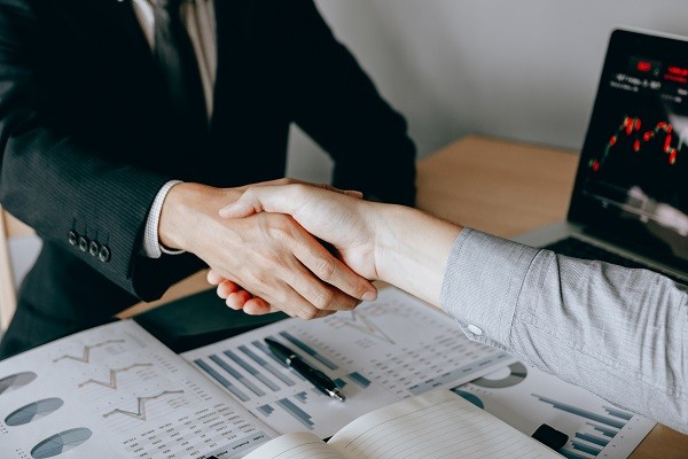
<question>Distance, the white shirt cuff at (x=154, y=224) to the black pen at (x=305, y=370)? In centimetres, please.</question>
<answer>20.6 centimetres</answer>
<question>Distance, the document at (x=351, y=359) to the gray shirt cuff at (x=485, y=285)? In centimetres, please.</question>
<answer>14.5 centimetres</answer>
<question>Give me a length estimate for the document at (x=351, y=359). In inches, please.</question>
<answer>10.3 inches</answer>
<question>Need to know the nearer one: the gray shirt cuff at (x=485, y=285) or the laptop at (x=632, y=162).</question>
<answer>the gray shirt cuff</answer>
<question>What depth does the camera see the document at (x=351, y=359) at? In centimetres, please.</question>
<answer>93.6 centimetres</answer>
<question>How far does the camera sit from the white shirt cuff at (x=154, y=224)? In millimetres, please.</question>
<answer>999 millimetres</answer>
